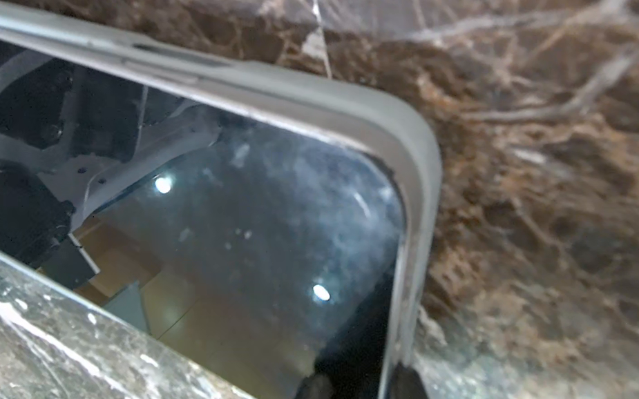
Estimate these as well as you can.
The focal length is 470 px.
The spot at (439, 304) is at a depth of 98 mm.
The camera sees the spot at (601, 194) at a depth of 72 mm.
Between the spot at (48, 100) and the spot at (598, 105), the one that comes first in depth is the spot at (598, 105).
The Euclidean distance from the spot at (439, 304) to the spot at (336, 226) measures 29 mm.
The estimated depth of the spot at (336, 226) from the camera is 87 mm.
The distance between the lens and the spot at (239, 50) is 90 mm.
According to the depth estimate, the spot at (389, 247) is 83 mm from the camera.
